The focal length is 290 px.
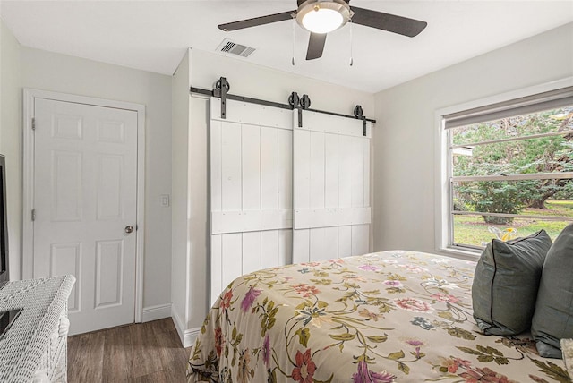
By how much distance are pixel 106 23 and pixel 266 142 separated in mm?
1487

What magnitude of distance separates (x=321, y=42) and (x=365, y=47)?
802 millimetres

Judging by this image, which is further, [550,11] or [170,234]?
[170,234]

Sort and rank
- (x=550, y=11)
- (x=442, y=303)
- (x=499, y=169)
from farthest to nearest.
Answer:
(x=499, y=169) → (x=550, y=11) → (x=442, y=303)

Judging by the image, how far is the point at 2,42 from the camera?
2059 mm

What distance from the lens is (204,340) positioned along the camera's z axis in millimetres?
1653

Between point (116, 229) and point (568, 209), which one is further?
point (116, 229)

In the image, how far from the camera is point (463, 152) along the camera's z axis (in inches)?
113

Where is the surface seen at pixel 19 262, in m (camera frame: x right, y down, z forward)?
(-2.17, 0.58, 2.40)

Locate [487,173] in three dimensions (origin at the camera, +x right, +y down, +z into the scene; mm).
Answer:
(1825, -167, 2678)

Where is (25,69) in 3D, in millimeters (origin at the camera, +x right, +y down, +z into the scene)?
(-2171, -1016, 2453)

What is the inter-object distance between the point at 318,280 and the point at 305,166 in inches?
64.0

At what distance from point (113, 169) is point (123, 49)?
3.49ft

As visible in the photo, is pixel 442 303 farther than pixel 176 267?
No

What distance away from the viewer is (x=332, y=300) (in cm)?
126

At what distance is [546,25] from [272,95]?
7.10 feet

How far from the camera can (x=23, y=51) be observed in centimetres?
244

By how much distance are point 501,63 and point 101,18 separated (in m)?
3.12

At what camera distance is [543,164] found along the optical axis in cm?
234

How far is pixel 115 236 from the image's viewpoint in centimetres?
279

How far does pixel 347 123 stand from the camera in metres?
3.31

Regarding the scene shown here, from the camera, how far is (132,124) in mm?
2857

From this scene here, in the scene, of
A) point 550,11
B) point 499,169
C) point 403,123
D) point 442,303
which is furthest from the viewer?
point 403,123
